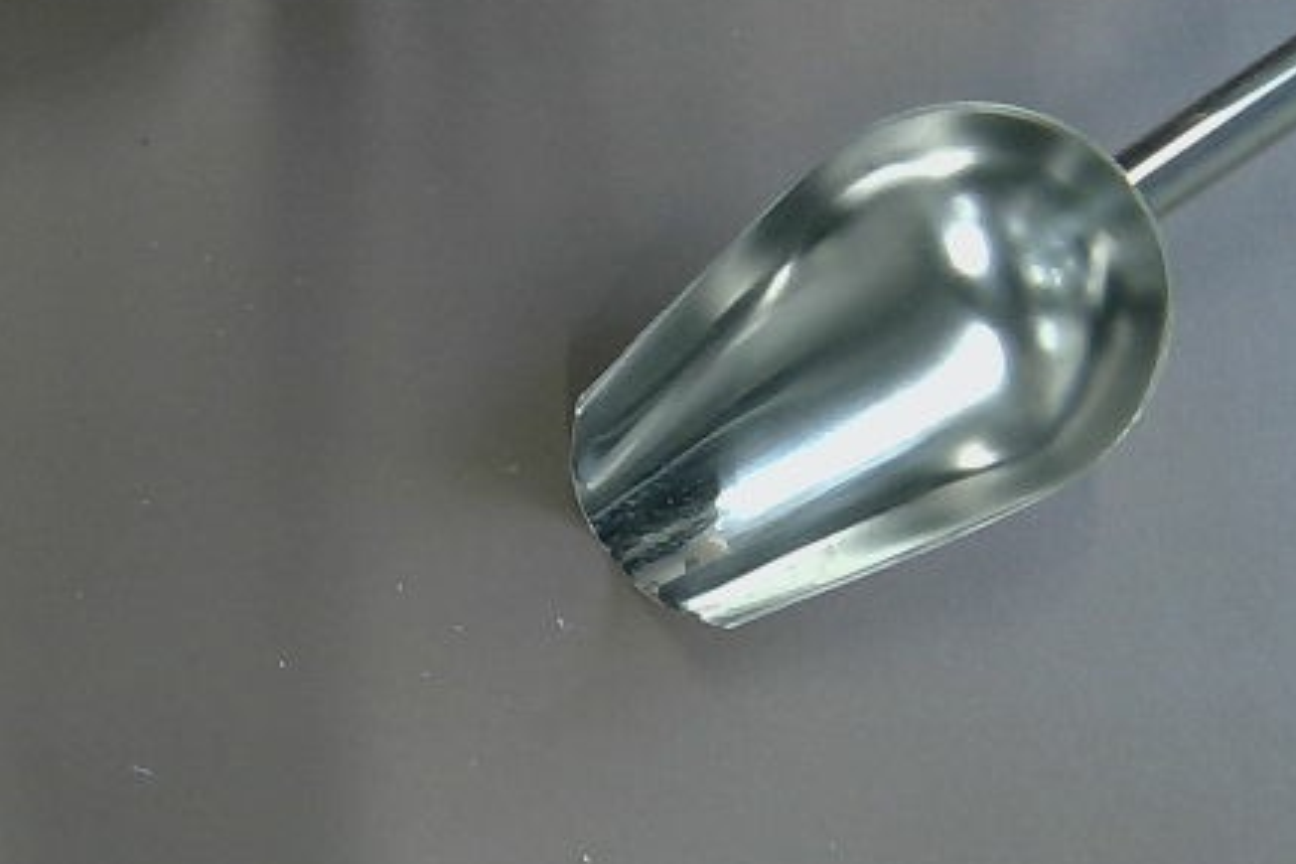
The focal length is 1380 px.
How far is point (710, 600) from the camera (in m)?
0.356
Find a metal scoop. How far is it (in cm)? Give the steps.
Position in the image: (874, 367)
Endpoints: (908, 114), (1135, 416)
Size in pixels = √((1135 - 908)² + (416 - 114)²) = 378 px
Real size ≈ 9.1 cm
Distance from the camera = focal length · real size / size in pixels = 1380 · 9.1 / 378 = 33.2 cm
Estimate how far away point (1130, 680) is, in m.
0.364
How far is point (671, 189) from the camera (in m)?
0.367
